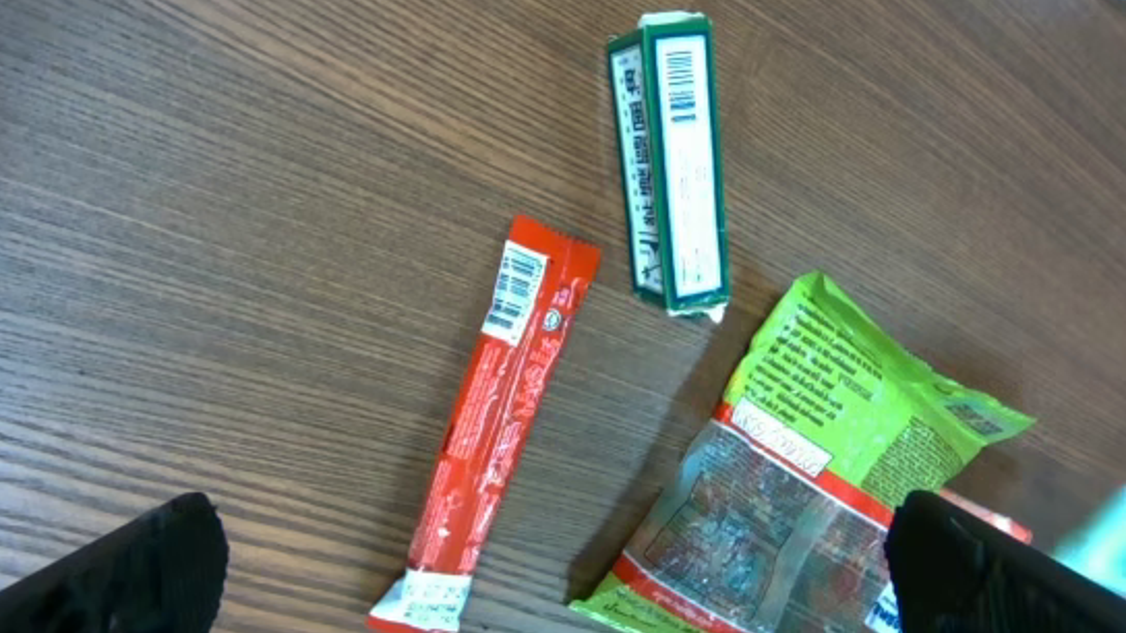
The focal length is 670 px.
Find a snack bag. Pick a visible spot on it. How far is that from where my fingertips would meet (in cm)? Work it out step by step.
Where the fingertips would meet: pixel (554, 528), depth ~ 9.5 cm
Snack bag: pixel (547, 267), depth ~ 23.6 cm
Forward = object depth - fingertip depth = 23.6 - 9.5 = 14.1 cm
Right of the fingertips ~ -0.4 cm
Down from the fingertips ~ -4.2 cm
Distance = sqrt(forward**2 + right**2 + down**2) = sqrt(14.1**2 + (-0.4)**2 + (-4.2)**2) = 14.7 cm
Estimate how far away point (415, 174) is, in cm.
22.0
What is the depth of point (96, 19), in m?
0.182
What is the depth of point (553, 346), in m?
0.240
